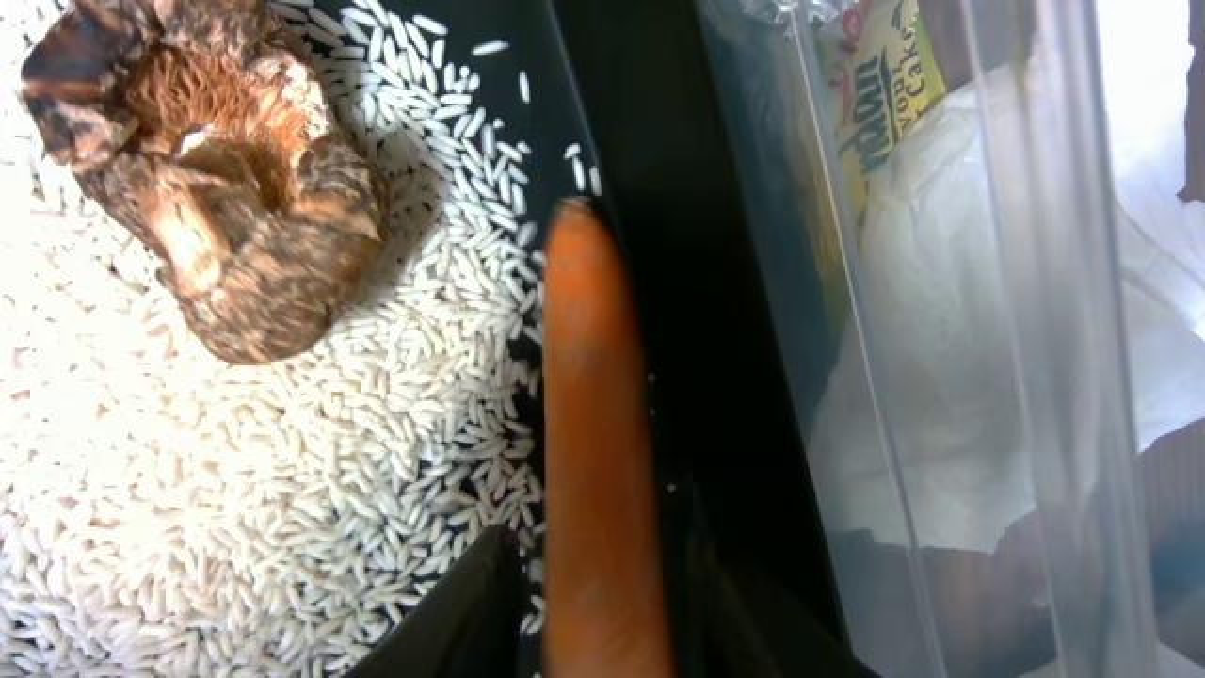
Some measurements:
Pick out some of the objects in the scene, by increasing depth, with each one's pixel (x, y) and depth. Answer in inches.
dried brown mushroom: [208, 129]; 3.9 in
yellow food packet: [882, 74]; 5.3 in
clear plastic container: [980, 225]; 5.6 in

